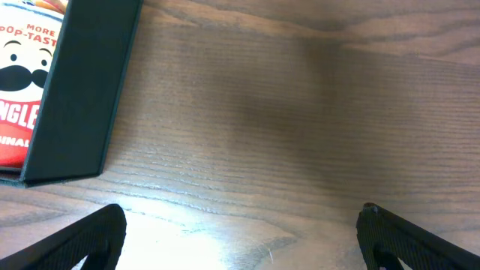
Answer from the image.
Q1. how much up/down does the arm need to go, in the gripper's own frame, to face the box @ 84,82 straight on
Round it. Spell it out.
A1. Three centimetres up.

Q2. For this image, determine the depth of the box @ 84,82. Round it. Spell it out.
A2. Seventeen centimetres.

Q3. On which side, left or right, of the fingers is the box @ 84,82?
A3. Left.

